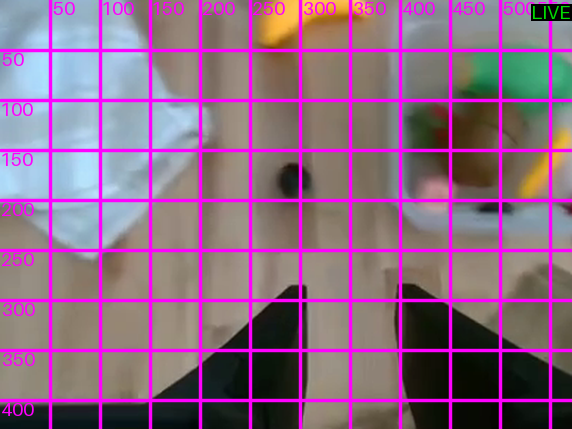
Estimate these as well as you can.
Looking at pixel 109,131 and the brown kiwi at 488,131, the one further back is pixel 109,131.
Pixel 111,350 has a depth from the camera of 0.334 meters.
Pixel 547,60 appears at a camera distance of 0.326 meters.
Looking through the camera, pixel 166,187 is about 0.373 meters away.
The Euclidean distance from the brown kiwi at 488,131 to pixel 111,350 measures 0.295 meters.
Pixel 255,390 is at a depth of 0.061 meters.
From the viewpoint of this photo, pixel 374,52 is 0.397 meters away.
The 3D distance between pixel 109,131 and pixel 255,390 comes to 0.332 meters.
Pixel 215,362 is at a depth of 0.069 meters.
